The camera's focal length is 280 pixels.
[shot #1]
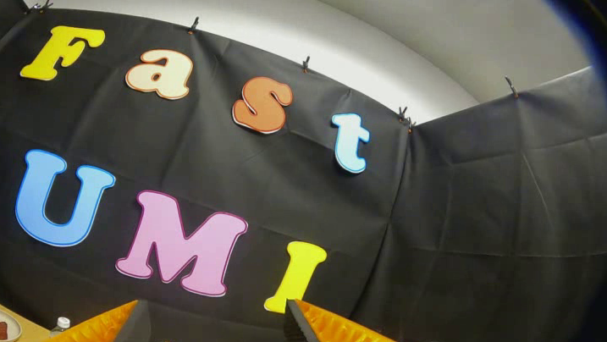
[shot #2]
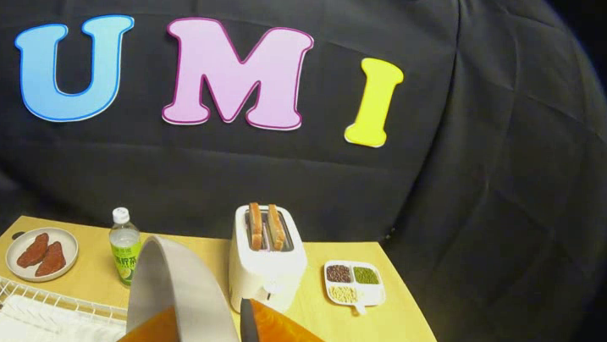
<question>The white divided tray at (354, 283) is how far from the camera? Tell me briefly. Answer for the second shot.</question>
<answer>60.5 cm or so.</answer>
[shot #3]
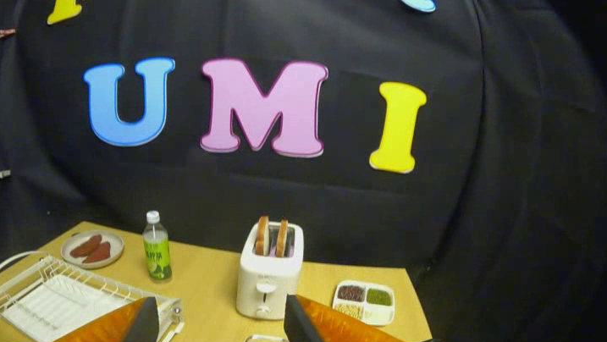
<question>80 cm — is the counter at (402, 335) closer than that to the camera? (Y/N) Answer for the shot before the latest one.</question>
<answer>Y</answer>
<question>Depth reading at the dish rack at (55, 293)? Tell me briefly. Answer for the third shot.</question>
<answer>Maybe 38.0 cm.</answer>
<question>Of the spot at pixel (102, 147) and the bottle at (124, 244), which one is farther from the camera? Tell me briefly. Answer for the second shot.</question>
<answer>Probably the spot at pixel (102, 147).</answer>
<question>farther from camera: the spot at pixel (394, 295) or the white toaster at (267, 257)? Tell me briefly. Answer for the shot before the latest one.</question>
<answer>The spot at pixel (394, 295), by depth.</answer>
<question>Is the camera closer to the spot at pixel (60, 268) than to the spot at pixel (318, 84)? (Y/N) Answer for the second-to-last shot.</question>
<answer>Y</answer>
